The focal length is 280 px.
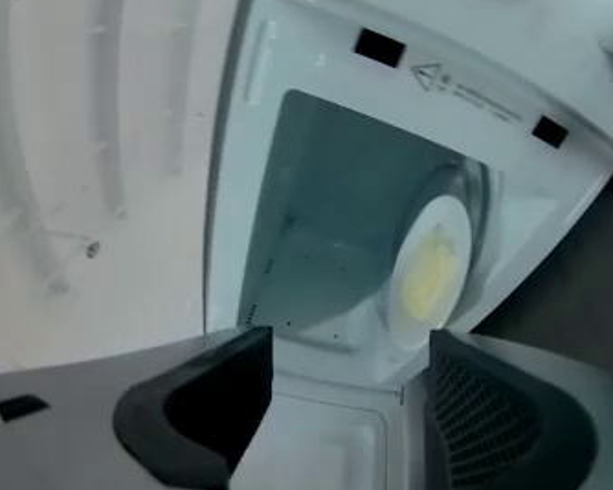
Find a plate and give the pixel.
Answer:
(432, 265)

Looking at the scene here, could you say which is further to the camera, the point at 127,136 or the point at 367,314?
the point at 127,136

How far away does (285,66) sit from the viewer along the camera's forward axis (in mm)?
109

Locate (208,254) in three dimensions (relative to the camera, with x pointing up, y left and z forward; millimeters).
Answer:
(-8, 70, 199)

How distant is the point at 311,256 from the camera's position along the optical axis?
43.0cm

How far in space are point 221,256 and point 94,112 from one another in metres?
3.837

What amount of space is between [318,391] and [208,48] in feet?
16.937

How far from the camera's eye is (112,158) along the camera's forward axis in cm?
331.6

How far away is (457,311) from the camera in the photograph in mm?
205

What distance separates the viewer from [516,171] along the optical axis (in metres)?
0.117

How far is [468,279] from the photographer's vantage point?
0.197 m

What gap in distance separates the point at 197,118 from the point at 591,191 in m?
5.349

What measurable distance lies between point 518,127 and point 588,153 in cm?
5.0

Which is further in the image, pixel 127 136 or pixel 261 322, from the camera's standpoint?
pixel 127 136

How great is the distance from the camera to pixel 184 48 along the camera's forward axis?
342.8cm

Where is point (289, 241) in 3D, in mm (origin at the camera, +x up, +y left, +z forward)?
(5, 27, 437)

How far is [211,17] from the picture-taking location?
137.57 inches

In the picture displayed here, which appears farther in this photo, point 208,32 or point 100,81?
point 208,32
